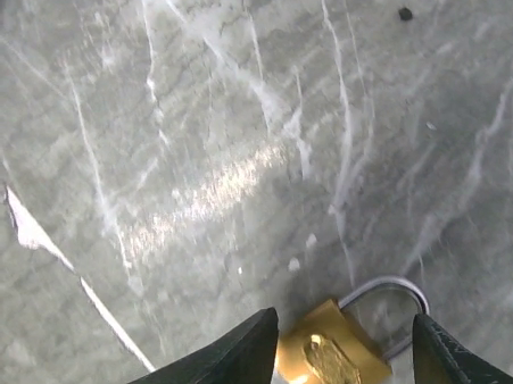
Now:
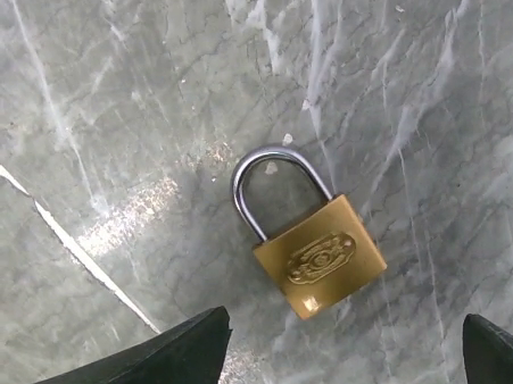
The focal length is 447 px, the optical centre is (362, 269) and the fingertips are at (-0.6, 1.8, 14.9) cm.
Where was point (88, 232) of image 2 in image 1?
[123, 308]
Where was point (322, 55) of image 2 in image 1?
[351, 165]
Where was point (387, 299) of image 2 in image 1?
out of view
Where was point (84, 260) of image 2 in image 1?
[118, 332]
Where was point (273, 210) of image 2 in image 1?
[293, 303]
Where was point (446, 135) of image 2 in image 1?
[468, 245]
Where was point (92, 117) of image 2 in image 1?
[136, 209]
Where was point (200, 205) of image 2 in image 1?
[226, 292]
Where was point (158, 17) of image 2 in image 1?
[201, 126]
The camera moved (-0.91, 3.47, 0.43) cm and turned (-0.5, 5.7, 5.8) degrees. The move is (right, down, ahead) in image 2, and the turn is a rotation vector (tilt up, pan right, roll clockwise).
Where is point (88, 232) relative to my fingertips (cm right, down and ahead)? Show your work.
In image 1: (123, 308)
Lens distortion: small
With the camera's turn undone = (123, 308) rotated by (0.5, -5.7, -5.8) degrees = (68, 334)
Disparity in y = 334 - 232 = 102 px
Pixels from centre = 334 - 269 = 65 px
Depth = (focal length * move down - pixels from centre * move ahead) / disparity = (447 * 3.47 - 65 * 0.43) / 102 = (1551.09 - 27.95) / 102 = 1523.14 / 102 = 14.9 cm
Right of the camera: about -9.3 cm
Down from the camera: about -1.3 cm
Offset = (right, down, depth) - fingertips = (-9.3, -1.3, 14.9) - (-0.6, 1.8, 14.9) = (-8.7, -3.1, 0.0) cm
Would closing now pinch that exact spot? no
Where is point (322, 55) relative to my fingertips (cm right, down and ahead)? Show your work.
In image 1: (351, 165)
Lens distortion: small
With the camera's turn undone = (351, 165) rotated by (0.5, -5.7, -5.8) degrees = (295, 164)
Disparity in y = 164 - 55 = 109 px
Pixels from centre = 164 - 269 = -105 px
Depth = (focal length * move down - pixels from centre * move ahead) / disparity = (447 * 3.47 - (-105) * 0.43) / 109 = (1551.09 - (-45.15)) / 109 = 1596.24 / 109 = 14.6 cm
Right of the camera = (x - centre x) * depth / focal length = (322 - 362) * 14.6 / 447 = -1.3 cm
Down from the camera = (y - centre y) * depth / focal length = (55 - 269) * 14.6 / 447 = -7.0 cm
Offset = (right, down, depth) - fingertips = (-1.3, -7.0, 14.6) - (-0.6, 1.8, 14.9) = (-0.7, -8.8, -0.3) cm
Would closing now pinch that exact spot? no
